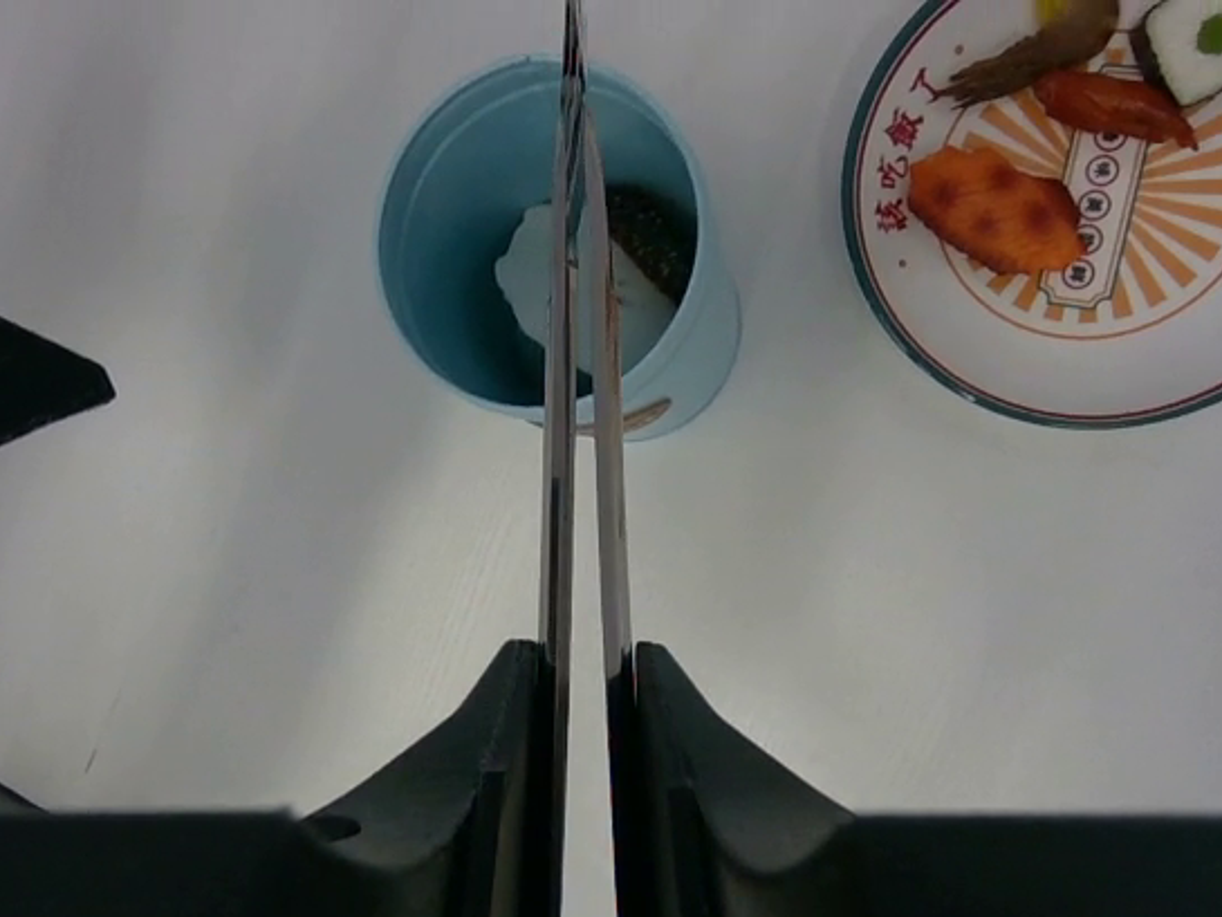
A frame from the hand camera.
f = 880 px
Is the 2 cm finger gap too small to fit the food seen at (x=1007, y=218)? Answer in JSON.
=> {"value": true}
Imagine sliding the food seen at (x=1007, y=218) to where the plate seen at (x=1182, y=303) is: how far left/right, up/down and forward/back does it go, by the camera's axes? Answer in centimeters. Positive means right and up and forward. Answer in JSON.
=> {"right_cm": 7.4, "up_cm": -3.3, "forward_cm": 0.4}
